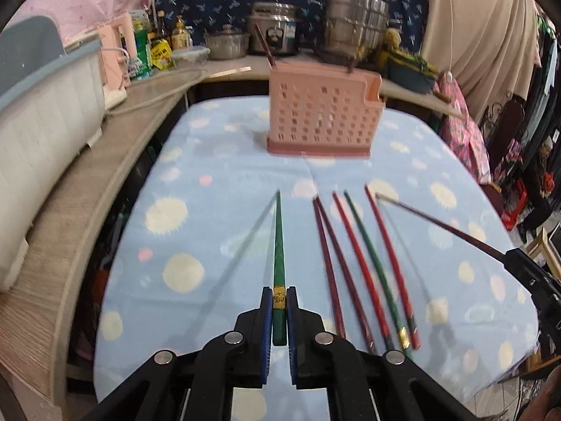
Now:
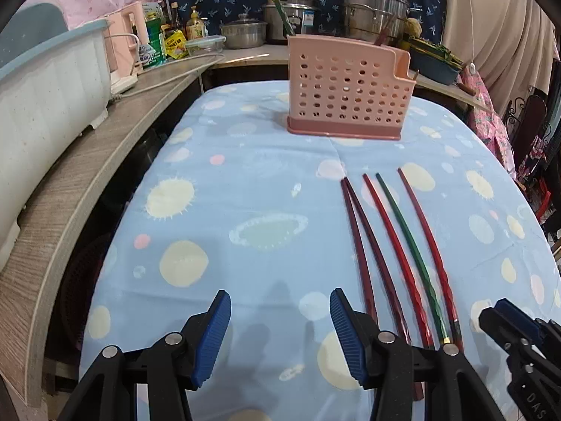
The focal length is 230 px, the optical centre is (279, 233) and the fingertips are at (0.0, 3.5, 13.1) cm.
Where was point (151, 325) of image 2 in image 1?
[160, 326]
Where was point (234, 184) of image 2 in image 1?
[222, 204]
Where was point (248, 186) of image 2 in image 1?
[234, 205]
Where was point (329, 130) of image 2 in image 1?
[304, 150]
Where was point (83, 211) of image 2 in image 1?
[94, 229]
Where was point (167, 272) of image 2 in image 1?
[170, 281]
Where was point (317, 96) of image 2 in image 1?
[294, 121]
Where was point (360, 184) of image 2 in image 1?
[330, 201]
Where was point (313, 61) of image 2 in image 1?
[291, 90]
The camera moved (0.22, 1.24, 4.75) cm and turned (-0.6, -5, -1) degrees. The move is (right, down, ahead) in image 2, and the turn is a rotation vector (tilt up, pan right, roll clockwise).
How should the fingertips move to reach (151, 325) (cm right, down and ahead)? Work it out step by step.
In image 1: (160, 326)
Lens distortion: large, but it has little effect on this depth
Without the rotation = (160, 326) rotated by (0.6, 5, 1) degrees = (183, 318)
Shift in x = 183 - 151 = 32 px
Pixels from centre = 183 - 279 = -96 px
Depth = (focal length * move right - pixels from centre * move ahead) / shift = (230 * 0.22 - (-96) * 4.75) / 32 = (50.6 - (-456)) / 32 = 506.6 / 32 = 15.8 cm
Right of the camera ~ -10.6 cm
Down from the camera ~ 7.6 cm
From the fingertips = (right, down, depth) - fingertips = (-10.6, 7.6, 15.8) - (0.0, 3.5, 13.1) = (-10.6, 4.1, 2.7) cm
Between the fingers? no
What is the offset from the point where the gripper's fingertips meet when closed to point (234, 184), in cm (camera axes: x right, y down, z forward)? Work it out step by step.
In image 1: (222, 204)
Lens distortion: small
Without the rotation = (222, 204) rotated by (0.6, 5, 1) degrees = (243, 201)
Shift in y = 201 - 184 = 17 px
Pixels from centre = 201 - 233 = -32 px
Depth = (focal length * move down - pixels from centre * move ahead) / shift = (230 * 1.24 - (-32) * 4.75) / 17 = (285.2 - (-152)) / 17 = 437.2 / 17 = 25.7 cm
Right of the camera = (x - centre x) * depth / focal length = (234 - 279) * 25.7 / 230 = -5.0 cm
Down from the camera = (y - centre y) * depth / focal length = (184 - 233) * 25.7 / 230 = -5.5 cm
From the fingertips = (right, down, depth) - fingertips = (-5.0, -5.5, 25.7) - (0.0, 3.5, 13.1) = (-5.0, -9.0, 12.6) cm
Between the fingers? no
